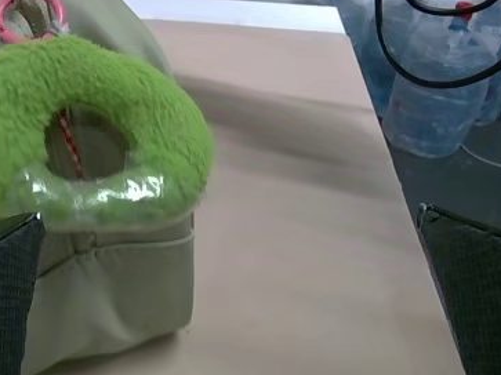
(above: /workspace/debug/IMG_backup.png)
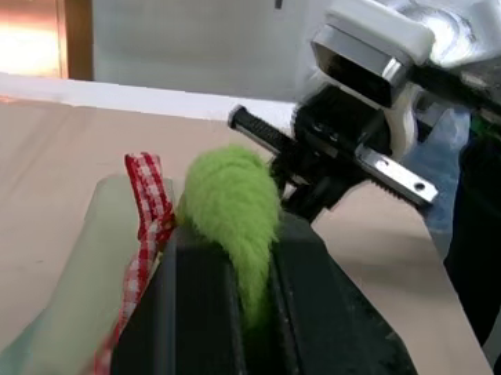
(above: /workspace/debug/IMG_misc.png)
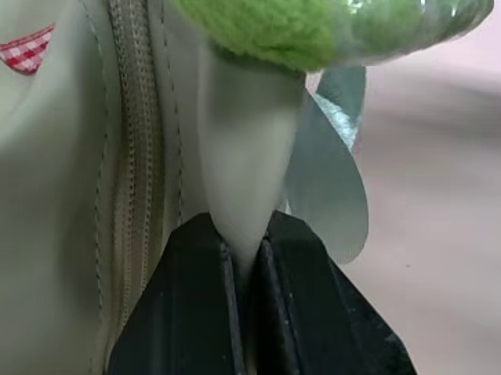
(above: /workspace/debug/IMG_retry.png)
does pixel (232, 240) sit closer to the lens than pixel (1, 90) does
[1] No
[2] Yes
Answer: [2] Yes
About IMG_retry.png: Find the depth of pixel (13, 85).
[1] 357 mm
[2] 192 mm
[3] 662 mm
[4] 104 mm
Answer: [4] 104 mm
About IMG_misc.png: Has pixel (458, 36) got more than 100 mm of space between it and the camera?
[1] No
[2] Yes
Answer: [2] Yes
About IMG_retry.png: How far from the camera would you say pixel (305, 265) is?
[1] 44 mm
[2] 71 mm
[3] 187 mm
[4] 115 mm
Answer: [2] 71 mm
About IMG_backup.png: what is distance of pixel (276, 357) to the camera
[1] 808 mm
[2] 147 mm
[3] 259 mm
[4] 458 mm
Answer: [3] 259 mm
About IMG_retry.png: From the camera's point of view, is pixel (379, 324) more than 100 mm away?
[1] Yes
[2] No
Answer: [2] No
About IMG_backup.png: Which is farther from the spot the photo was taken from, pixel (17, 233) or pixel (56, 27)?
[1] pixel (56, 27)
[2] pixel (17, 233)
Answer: [1] pixel (56, 27)
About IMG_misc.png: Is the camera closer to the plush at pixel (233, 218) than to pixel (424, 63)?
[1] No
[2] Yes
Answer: [2] Yes
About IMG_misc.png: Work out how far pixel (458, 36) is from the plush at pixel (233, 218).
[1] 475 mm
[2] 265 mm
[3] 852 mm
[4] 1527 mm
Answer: [2] 265 mm
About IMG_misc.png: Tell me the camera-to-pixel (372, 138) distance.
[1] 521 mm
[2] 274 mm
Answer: [2] 274 mm
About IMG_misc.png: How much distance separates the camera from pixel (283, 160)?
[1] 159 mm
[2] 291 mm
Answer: [2] 291 mm
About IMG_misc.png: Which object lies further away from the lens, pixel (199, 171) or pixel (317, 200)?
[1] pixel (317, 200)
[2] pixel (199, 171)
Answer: [1] pixel (317, 200)
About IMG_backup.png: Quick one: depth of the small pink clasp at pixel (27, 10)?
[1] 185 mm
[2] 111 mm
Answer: [1] 185 mm
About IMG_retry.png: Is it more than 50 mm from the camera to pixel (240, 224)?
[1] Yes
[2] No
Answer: [1] Yes
